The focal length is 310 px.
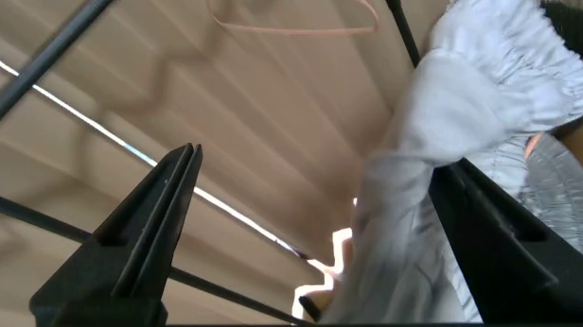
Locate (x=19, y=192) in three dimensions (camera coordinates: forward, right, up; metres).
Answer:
(0.572, -0.514, -0.055)

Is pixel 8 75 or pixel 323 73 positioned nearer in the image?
pixel 8 75

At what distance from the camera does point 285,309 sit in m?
1.218

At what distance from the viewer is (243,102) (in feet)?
2.609

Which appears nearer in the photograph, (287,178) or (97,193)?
(97,193)

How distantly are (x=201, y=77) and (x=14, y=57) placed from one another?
1.051 ft

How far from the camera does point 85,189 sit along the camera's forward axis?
667 mm

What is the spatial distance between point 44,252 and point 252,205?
485 millimetres

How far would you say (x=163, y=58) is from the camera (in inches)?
25.05

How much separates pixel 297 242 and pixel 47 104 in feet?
2.662

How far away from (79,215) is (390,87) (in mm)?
1044

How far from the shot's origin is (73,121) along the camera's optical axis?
56.7 centimetres

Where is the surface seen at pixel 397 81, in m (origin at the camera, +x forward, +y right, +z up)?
(1.170, 0.391, 0.306)

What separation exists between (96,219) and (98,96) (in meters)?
0.281

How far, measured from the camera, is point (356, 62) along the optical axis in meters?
1.008

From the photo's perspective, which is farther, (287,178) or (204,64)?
(287,178)

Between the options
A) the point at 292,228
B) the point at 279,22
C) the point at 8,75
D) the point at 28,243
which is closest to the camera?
the point at 8,75

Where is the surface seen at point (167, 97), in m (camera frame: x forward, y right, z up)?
(0.666, -0.270, 0.142)

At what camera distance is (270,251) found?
1.040 meters

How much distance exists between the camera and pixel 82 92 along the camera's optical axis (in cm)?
55.2

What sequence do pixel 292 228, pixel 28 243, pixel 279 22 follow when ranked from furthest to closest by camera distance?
pixel 292 228 > pixel 279 22 > pixel 28 243

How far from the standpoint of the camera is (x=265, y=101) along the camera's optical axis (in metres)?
0.838

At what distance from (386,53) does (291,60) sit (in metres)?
0.411
